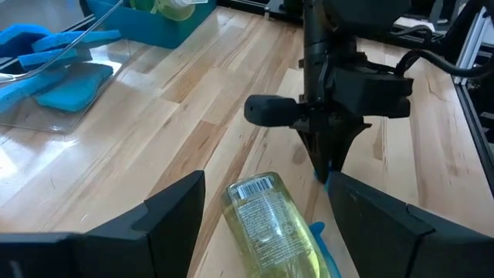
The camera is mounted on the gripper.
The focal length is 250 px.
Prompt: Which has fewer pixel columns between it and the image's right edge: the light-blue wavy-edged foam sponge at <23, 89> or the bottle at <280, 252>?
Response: the bottle

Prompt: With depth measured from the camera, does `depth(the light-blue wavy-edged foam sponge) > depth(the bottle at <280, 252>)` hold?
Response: yes

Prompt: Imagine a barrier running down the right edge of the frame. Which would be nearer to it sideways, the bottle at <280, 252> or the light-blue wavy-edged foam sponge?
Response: the bottle

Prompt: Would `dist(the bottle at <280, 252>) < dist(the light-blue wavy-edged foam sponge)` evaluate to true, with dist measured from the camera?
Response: yes

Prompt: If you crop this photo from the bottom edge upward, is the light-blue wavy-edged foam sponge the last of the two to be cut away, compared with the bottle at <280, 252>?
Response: yes

